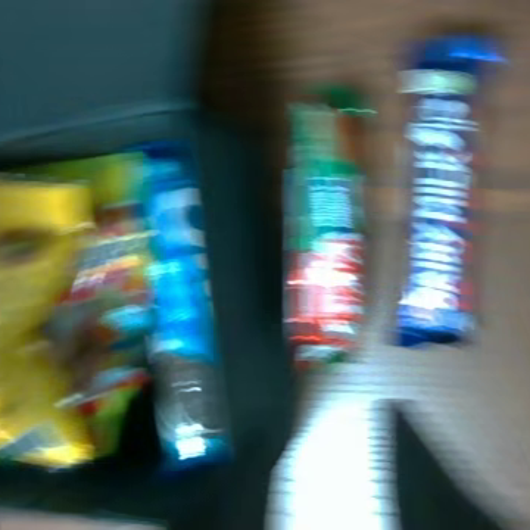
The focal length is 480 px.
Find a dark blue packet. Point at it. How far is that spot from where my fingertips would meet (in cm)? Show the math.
Where the fingertips would meet: pixel (325, 438), depth ≈ 9.5 cm
Dark blue packet: pixel (443, 80), depth ≈ 21.2 cm
Ahead = object depth − fingertip depth = 21.2 − 9.5 = 11.7 cm
Right of the fingertips ≈ 5.2 cm
Down from the fingertips ≈ -11.6 cm
Total distance = √(ahead² + right² + down²) = √(11.7² + 5.2² + (-11.6)²) = 17.3 cm
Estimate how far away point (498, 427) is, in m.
0.250
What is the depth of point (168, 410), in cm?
25.0
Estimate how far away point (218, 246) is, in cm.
22.4
